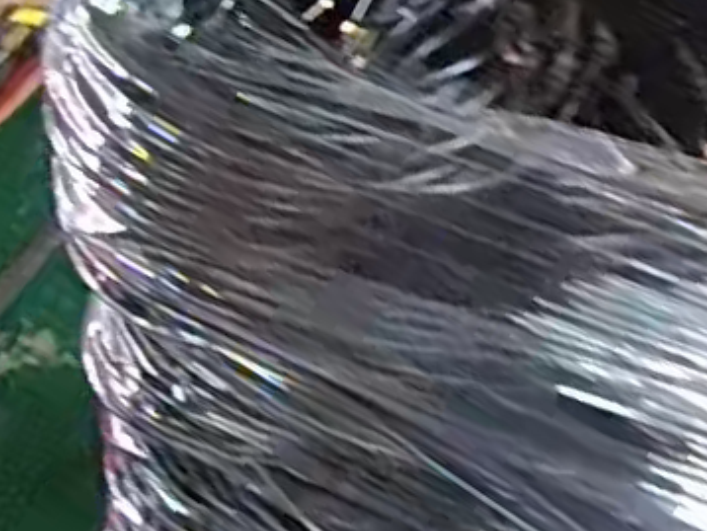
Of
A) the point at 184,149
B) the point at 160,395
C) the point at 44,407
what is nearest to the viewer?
the point at 184,149

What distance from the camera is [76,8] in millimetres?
672

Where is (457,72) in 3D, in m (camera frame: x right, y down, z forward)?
(0.064, -0.121, 0.709)

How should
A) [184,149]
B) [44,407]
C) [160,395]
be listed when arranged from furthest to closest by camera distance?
[44,407]
[160,395]
[184,149]

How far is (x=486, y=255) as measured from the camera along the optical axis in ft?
2.263

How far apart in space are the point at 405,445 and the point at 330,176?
26.5 cm

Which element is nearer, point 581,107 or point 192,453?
point 581,107

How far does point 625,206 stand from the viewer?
2.133ft

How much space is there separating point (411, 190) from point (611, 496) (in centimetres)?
27.2

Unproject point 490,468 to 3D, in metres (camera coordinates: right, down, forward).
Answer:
(0.094, 0.141, 0.805)

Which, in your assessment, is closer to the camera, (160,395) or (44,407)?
(160,395)

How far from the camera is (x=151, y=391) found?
83.0 centimetres

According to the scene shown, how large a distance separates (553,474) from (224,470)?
23.9cm

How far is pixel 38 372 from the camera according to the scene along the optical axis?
2.187m

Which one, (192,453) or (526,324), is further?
(192,453)

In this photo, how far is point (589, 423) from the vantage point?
2.471 ft

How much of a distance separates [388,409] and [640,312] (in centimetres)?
19.8

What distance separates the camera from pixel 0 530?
2234 mm

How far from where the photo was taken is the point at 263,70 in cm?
67.7

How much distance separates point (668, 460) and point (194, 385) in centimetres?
32.5

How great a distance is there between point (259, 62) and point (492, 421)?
0.293 metres

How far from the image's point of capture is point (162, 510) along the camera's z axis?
3.318 ft

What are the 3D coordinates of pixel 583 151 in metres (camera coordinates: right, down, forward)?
(0.127, -0.064, 0.640)
